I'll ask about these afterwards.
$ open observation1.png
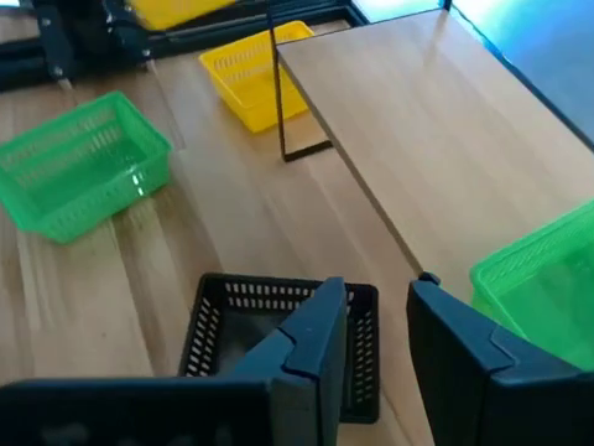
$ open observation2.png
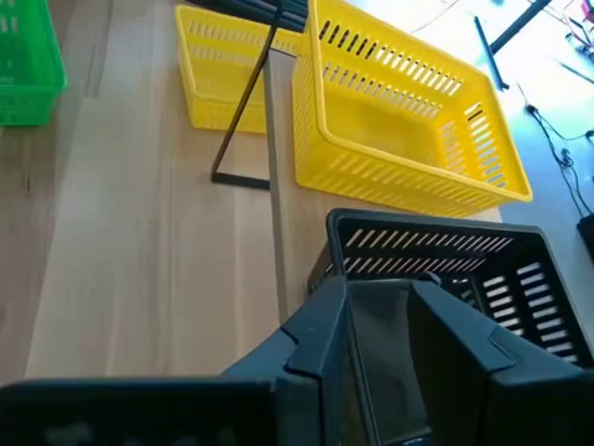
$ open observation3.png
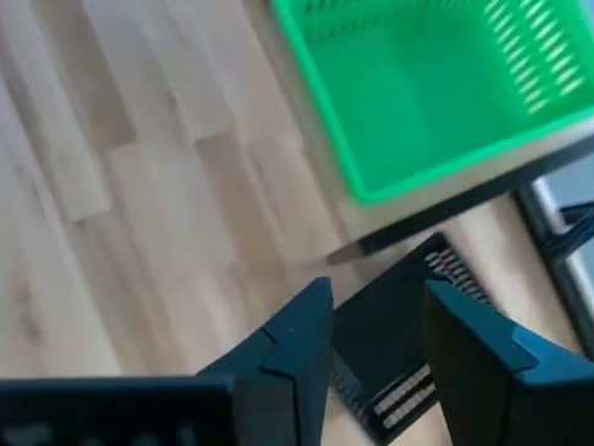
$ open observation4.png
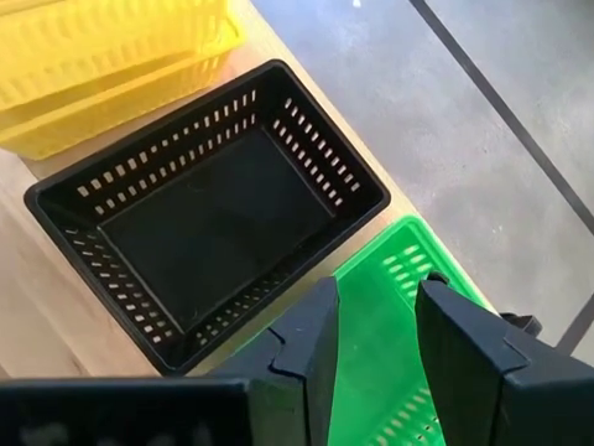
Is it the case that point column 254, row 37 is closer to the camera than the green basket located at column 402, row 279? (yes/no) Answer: No.
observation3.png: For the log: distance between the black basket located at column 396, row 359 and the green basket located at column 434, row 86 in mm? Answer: 253 millimeters.
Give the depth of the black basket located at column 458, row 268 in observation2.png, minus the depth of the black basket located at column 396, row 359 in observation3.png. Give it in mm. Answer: -129 millimeters.
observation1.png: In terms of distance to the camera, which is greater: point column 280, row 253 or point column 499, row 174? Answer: Point column 280, row 253.
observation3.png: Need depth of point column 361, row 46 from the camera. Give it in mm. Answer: 243 millimeters.
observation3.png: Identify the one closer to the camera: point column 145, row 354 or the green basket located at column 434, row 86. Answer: The green basket located at column 434, row 86.
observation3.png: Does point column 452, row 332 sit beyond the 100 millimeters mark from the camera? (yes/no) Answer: No.
